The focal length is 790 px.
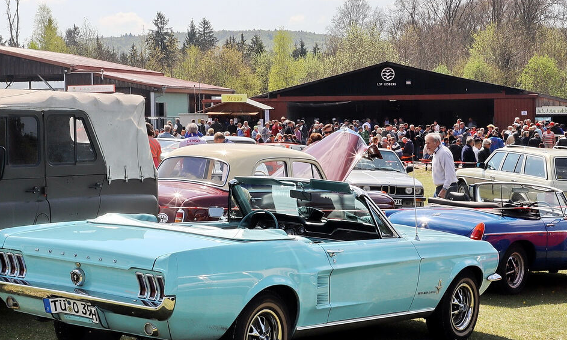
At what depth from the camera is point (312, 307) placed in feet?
19.1

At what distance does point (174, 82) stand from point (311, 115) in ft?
37.9

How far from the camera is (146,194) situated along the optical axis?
867 cm

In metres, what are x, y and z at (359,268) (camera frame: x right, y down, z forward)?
(0.60, 0.77, 6.19)

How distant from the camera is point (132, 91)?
1799 inches

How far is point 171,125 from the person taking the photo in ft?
102

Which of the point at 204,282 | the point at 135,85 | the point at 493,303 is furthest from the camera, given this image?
the point at 135,85

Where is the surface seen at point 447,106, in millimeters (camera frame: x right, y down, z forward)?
(11766, -4590, 56441)

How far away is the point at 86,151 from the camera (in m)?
8.16

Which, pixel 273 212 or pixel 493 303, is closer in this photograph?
pixel 273 212

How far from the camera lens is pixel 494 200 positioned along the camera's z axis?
34.7 feet

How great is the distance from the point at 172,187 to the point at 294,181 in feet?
12.2

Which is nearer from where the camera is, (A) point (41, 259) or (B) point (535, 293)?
(A) point (41, 259)

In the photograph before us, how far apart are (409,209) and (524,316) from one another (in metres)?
2.38

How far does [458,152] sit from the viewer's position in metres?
27.2

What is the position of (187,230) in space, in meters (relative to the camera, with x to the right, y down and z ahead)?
(-0.70, 0.44, 5.73)

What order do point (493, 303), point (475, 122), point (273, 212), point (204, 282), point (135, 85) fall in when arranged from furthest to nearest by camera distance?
point (475, 122) > point (135, 85) > point (493, 303) > point (273, 212) > point (204, 282)

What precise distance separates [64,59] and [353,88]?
18617 millimetres

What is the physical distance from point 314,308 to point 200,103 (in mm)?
47635

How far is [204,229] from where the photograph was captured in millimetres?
5850

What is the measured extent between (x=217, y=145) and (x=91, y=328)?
5.45 metres

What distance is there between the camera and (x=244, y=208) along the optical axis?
6.90 metres

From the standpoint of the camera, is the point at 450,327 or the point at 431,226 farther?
the point at 431,226
